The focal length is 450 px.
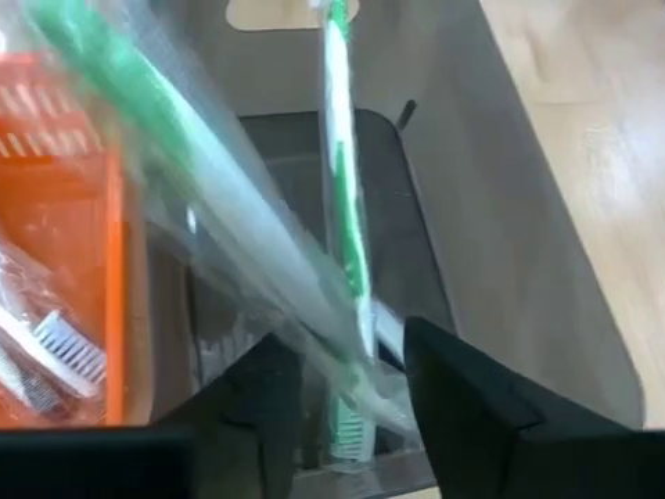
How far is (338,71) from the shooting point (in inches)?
6.75

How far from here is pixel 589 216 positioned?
9.88 inches

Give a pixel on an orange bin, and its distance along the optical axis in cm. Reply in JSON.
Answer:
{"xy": [119, 264], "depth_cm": 13.7}

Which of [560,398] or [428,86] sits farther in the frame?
[428,86]

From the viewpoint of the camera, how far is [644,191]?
10.40 inches

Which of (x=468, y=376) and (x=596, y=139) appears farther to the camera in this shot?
(x=596, y=139)

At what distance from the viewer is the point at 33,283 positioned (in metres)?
0.151

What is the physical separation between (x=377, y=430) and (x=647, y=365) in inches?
5.65

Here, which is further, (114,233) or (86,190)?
(86,190)

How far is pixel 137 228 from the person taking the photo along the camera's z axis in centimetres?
15.3

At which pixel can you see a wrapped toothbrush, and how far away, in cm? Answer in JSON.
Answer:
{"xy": [17, 326], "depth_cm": 14.7}

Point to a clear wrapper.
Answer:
(211, 208)

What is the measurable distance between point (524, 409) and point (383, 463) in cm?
12.9

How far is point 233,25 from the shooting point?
0.605ft

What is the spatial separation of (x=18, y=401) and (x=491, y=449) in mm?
159

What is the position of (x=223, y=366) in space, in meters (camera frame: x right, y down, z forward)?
(-0.046, 0.050, 0.188)

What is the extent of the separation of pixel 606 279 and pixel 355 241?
0.149 metres

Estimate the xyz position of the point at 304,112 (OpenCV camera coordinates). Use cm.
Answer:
(-1.5, -7.1, 23.5)

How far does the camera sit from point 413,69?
8.48 inches

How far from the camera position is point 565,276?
147 millimetres
